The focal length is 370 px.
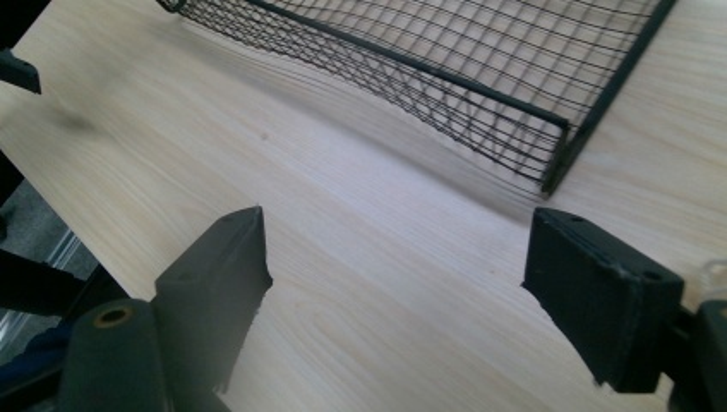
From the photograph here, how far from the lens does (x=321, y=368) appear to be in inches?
8.25

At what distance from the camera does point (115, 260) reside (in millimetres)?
283

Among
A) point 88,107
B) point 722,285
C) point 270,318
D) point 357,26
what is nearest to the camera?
point 722,285

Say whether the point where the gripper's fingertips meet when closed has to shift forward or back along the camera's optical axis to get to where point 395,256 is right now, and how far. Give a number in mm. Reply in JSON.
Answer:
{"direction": "forward", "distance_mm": 104}

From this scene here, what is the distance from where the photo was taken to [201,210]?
272mm

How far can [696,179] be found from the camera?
0.597 ft

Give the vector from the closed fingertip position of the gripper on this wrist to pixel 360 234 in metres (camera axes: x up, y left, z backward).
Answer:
(-0.011, 0.010, -0.115)

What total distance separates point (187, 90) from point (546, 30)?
0.28 m

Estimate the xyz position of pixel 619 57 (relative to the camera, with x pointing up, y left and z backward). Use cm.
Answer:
(8.4, -14.7, -21.1)

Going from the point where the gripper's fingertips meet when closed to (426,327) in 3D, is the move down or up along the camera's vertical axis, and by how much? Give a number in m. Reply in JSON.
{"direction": "down", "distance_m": 0.058}

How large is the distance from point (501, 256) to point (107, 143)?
340 millimetres

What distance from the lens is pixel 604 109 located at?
20.3cm

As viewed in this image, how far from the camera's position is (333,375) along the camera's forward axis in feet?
0.68

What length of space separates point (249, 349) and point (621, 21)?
295mm

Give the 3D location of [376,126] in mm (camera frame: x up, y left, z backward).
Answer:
(53, -9, -247)

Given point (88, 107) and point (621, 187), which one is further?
point (88, 107)

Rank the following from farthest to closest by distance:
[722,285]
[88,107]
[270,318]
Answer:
[88,107]
[270,318]
[722,285]

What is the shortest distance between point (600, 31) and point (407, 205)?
15.3 cm

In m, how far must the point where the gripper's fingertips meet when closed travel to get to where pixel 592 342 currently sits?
0.06

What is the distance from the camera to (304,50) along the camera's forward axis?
0.29 m

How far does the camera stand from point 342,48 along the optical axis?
0.906 ft

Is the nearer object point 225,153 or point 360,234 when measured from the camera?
point 360,234

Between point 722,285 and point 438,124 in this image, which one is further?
point 438,124

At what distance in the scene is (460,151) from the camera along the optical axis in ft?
0.73

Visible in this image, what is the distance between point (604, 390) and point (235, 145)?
26.8 cm

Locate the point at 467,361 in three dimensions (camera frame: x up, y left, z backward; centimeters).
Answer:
(-7.9, -5.3, -18.8)

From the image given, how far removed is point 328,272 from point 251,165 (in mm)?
101
